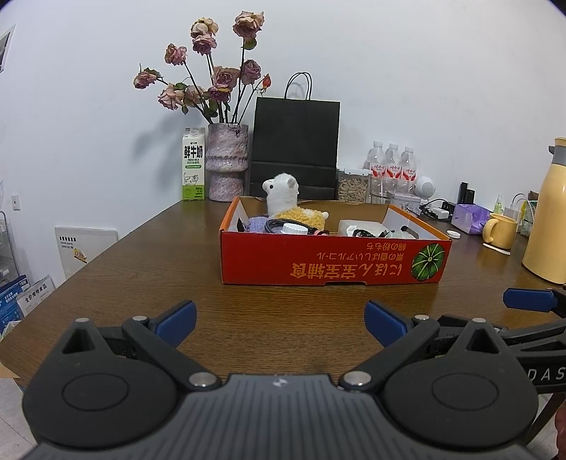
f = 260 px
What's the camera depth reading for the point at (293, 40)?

28.6 in

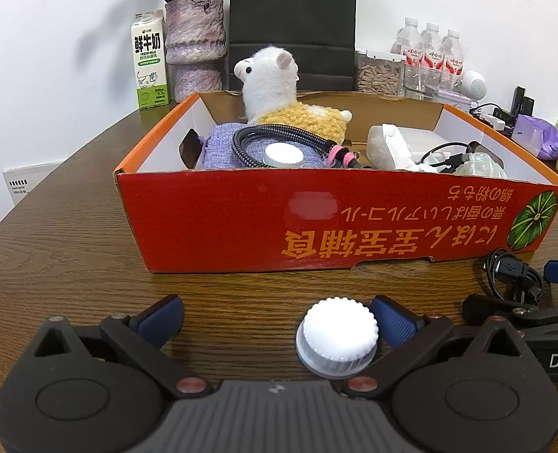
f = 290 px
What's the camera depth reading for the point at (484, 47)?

21.3 in

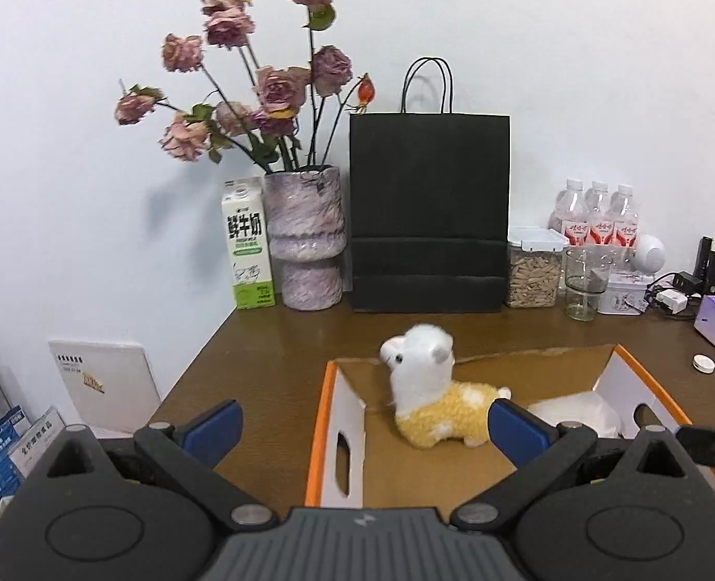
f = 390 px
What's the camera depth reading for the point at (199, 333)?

33.7 in

